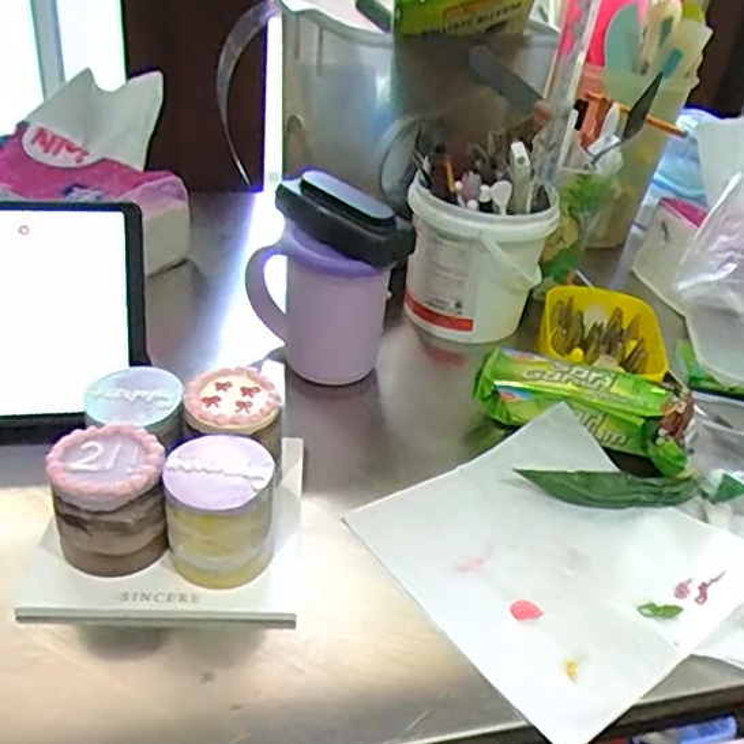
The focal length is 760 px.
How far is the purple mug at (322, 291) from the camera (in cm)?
58.5
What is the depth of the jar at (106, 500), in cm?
42.0
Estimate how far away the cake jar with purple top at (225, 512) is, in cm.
42.7
